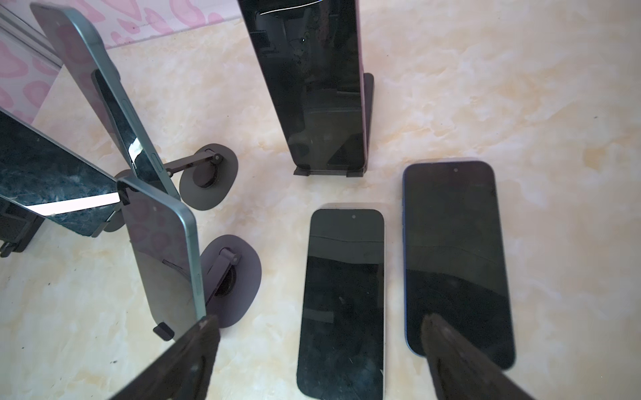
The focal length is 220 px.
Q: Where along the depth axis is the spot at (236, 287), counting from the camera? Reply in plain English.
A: As far as I can tell, the spot at (236, 287) is 230 mm from the camera.
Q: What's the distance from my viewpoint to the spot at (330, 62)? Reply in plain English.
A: Seen from the camera, the spot at (330, 62) lies at a depth of 146 mm.
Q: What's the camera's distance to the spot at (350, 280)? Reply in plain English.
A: The distance from the camera to the spot at (350, 280) is 194 mm.
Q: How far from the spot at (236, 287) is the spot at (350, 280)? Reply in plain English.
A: The 3D distance between the spot at (350, 280) and the spot at (236, 287) comes to 119 mm.
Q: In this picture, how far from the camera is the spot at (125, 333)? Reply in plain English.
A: Looking through the camera, the spot at (125, 333) is about 253 mm away.
